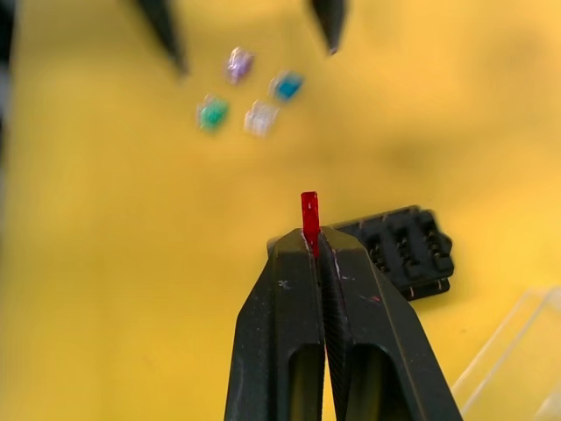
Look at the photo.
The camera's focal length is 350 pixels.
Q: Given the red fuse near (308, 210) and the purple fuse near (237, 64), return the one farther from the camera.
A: The purple fuse
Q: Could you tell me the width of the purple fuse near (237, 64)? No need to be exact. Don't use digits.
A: Seventeen millimetres
